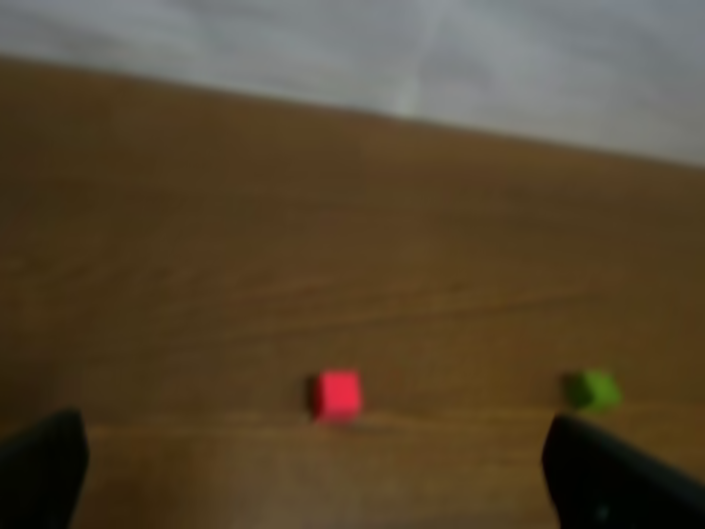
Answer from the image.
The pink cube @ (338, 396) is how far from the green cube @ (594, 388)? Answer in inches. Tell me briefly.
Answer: 8.8 in or so.
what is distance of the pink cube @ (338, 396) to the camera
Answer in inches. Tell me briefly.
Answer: 12.8 in or so.
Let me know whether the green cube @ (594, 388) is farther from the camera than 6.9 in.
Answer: Yes
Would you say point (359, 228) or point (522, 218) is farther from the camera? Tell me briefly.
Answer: Farther: point (522, 218)
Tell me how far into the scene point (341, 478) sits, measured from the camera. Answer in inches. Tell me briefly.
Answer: 12.1 in, roughly.
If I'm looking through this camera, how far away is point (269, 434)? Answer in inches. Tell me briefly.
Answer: Maybe 12.4 in.
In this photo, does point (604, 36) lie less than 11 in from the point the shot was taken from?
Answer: No
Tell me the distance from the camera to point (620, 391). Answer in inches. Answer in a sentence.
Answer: I'd say 17.1 in.
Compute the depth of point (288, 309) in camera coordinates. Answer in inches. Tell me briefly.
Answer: Roughly 15.2 in from the viewpoint.
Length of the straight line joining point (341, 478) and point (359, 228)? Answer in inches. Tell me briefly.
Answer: Somewhere around 9.6 in.
